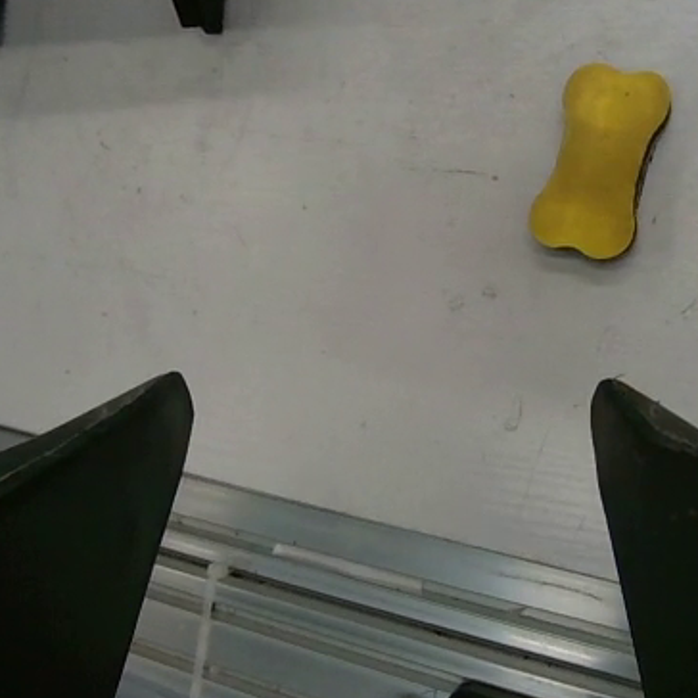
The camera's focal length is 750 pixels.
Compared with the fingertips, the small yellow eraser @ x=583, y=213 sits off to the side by 7 centimetres right.
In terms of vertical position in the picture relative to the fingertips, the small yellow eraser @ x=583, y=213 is further up.
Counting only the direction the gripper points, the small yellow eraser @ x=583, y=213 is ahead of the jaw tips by 13 centimetres.
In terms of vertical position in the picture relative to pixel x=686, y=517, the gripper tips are further up.
